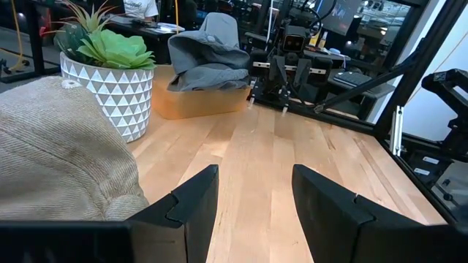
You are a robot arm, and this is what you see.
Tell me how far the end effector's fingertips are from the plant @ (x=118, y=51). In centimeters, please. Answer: 32.5
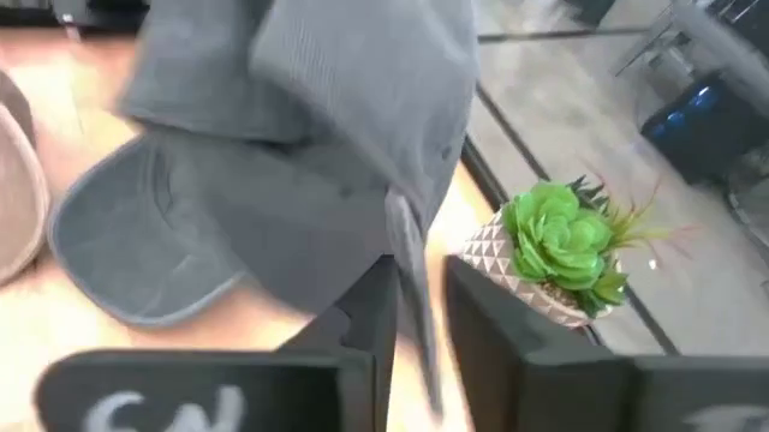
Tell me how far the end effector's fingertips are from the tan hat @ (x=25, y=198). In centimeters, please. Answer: 39.5
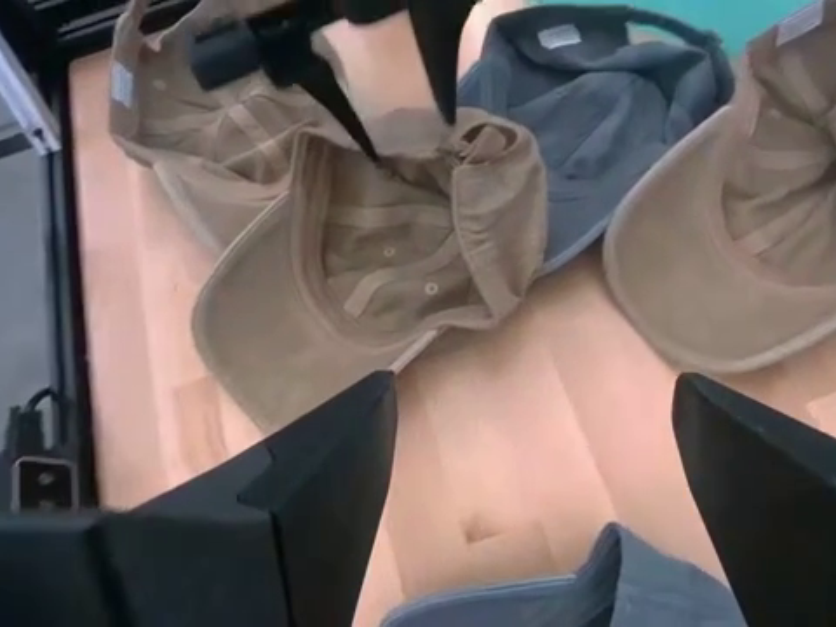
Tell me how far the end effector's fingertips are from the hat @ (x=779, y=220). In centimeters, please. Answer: 37.8
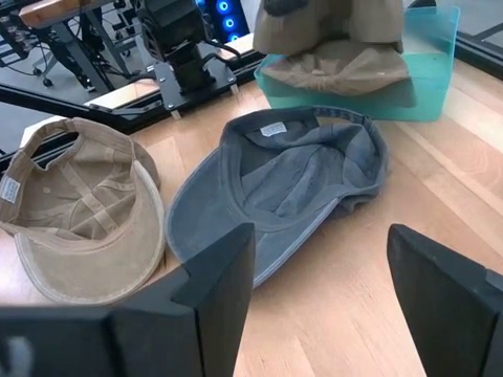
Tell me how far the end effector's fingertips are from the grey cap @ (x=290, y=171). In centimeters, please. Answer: 29.9
